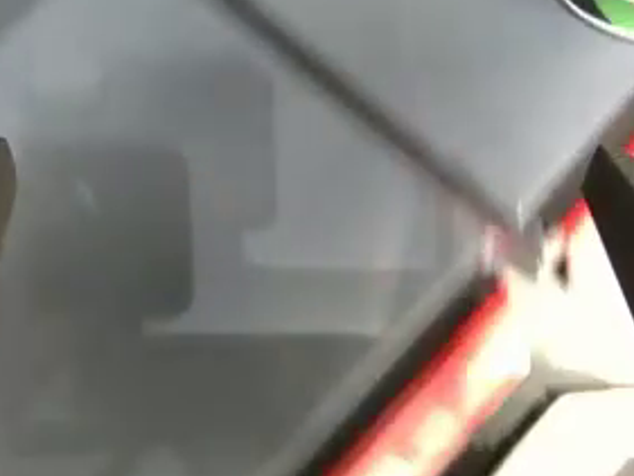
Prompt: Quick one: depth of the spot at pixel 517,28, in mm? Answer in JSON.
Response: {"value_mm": 203}

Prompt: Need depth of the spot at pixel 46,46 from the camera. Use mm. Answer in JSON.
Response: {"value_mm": 198}

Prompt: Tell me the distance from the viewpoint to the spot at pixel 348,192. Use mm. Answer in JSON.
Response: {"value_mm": 190}

